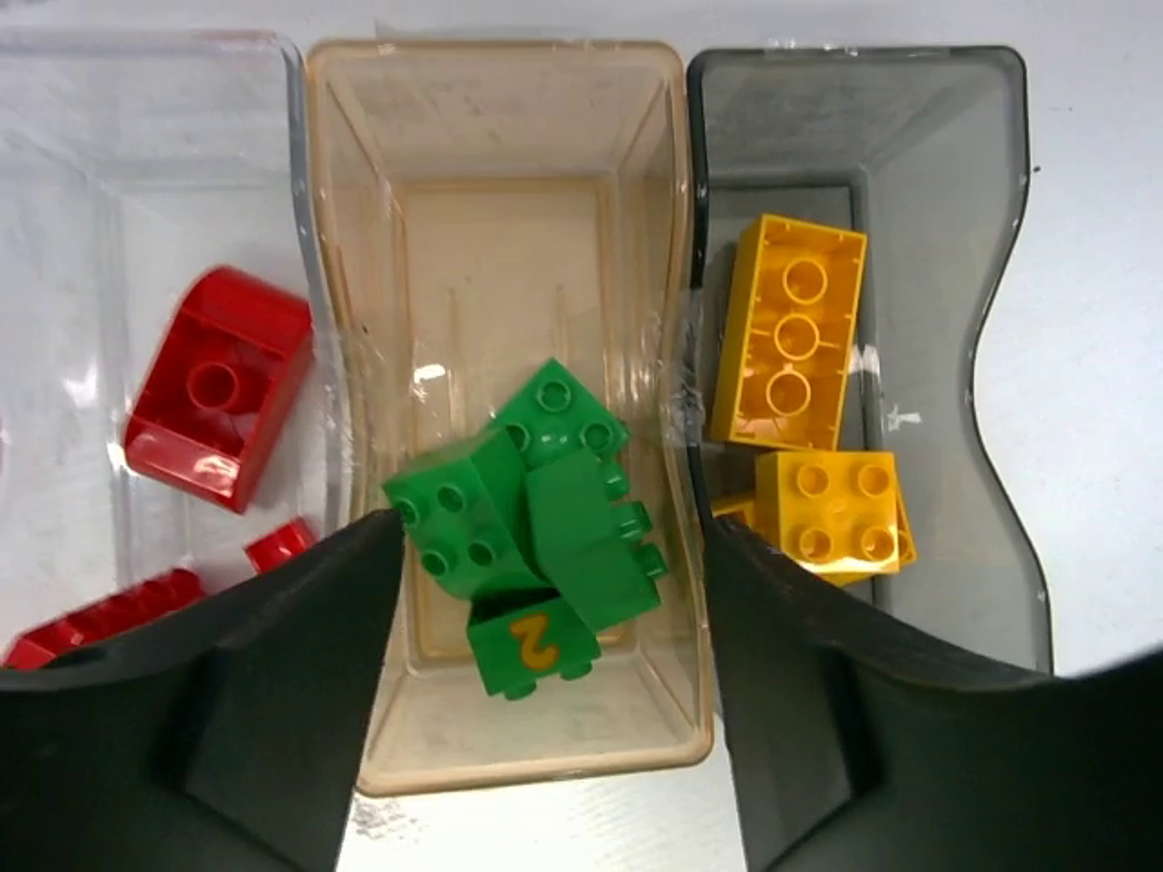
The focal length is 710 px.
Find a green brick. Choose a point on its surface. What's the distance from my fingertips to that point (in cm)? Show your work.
Where the fingertips would meet: at (548, 528), depth ~ 14.9 cm
Green brick: at (527, 636), depth ~ 18.0 cm
Ahead = object depth - fingertip depth = 18.0 - 14.9 = 3.1 cm
Right of the fingertips ~ -0.6 cm
Down from the fingertips ~ 3.1 cm
Total distance = sqrt(ahead**2 + right**2 + down**2) = sqrt(3.1**2 + (-0.6)**2 + 3.1**2) = 4.4 cm
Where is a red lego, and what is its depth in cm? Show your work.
Location: (231, 362)
Edges: (178, 485), (266, 284)
Apparent size = sqrt((266 - 178)**2 + (485 - 284)**2) = 219 px
Actual size ~ 5.7 cm
Depth = focal length * actual size / apparent size = 710 * 5.7 / 219 = 18.5 cm
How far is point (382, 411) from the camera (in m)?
0.18
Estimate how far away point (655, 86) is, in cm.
15.8
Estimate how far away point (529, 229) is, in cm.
21.2
